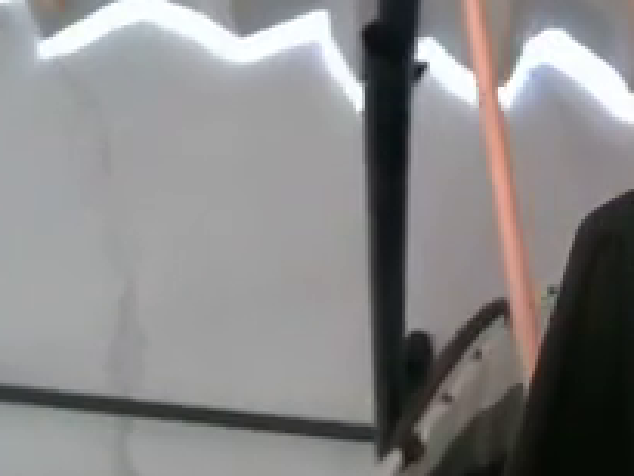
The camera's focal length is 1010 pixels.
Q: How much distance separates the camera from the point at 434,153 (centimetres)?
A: 134.4 cm.
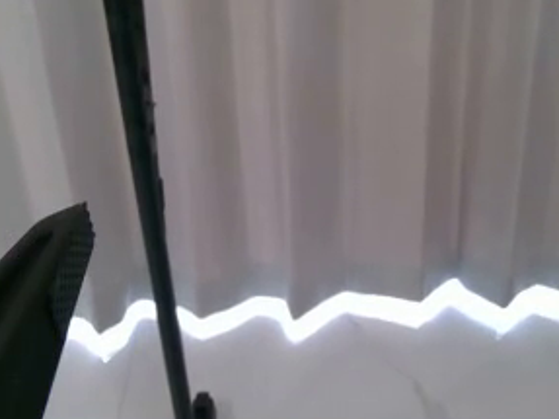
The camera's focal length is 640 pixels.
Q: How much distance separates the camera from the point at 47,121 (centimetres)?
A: 109.8 cm.
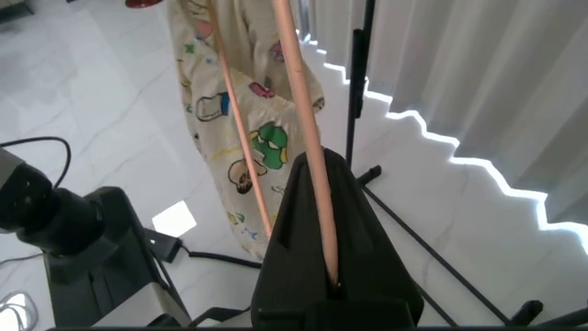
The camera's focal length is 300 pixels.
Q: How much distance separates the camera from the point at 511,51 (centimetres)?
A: 101.5 cm.
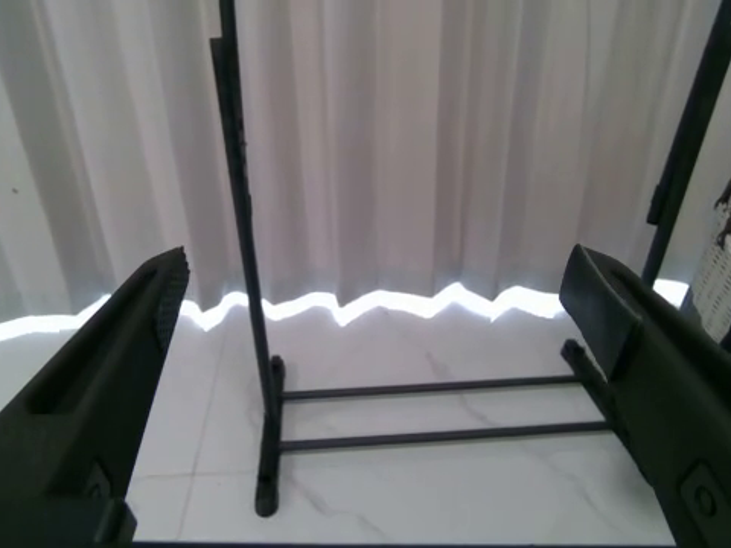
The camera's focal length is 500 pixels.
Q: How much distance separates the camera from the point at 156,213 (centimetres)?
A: 128.3 cm.
